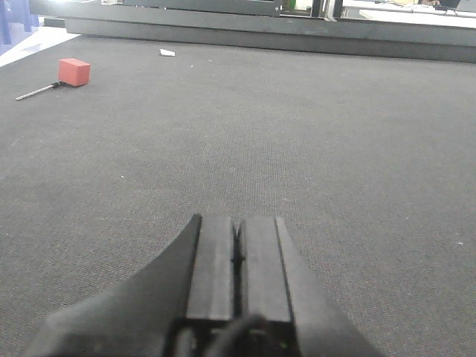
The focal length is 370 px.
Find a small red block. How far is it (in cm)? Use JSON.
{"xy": [74, 71], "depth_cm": 58.2}
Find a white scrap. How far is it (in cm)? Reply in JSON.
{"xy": [166, 52], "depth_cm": 87.4}
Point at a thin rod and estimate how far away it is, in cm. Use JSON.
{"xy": [33, 93], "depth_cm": 55.3}
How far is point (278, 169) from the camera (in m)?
0.41
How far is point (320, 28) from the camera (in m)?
0.99
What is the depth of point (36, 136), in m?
0.44
